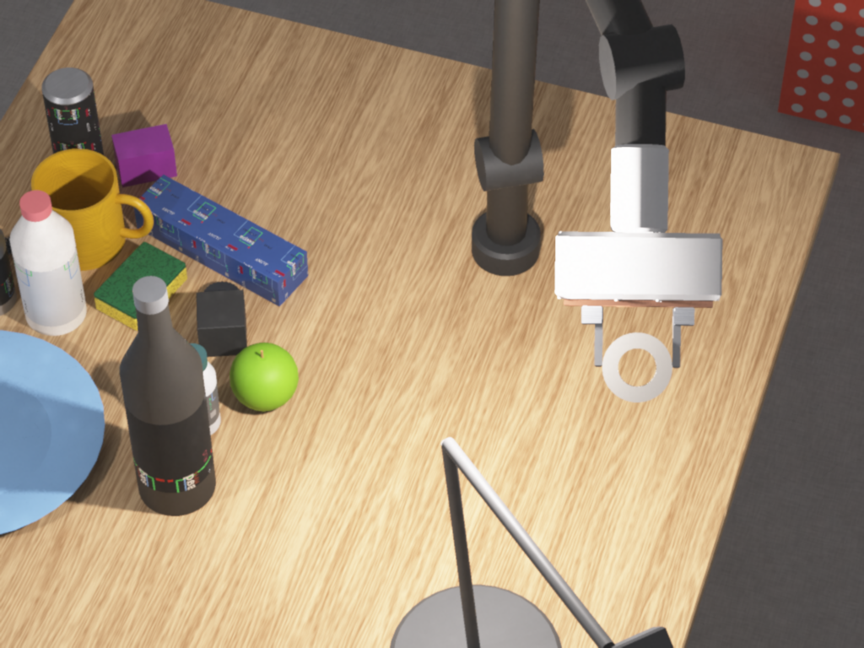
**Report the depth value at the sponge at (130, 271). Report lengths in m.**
2.56 meters or so.

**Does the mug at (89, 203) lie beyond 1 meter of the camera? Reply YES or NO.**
YES

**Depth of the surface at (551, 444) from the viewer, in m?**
I'd say 2.45 meters.

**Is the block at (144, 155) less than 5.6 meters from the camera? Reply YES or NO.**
YES

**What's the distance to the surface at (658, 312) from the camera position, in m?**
The camera is 2.56 meters from the surface at (658, 312).

